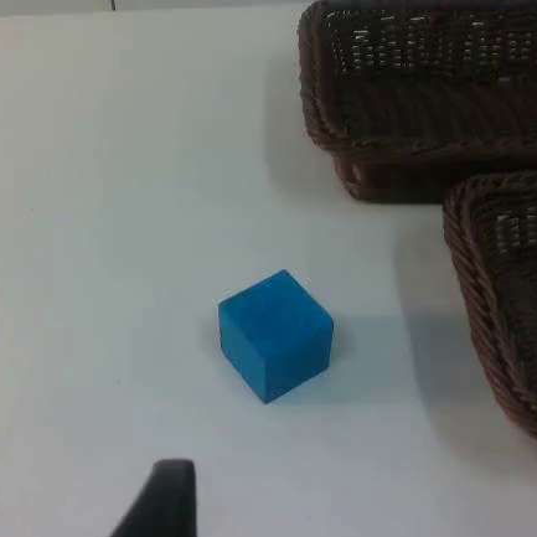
Input: how wide would u say the blue cube is
Answer in inches. Digits only.
Output: 2.6
Input: Guess how far the blue cube is from the lens. Answer in inches. Digits only.
Output: 17.0
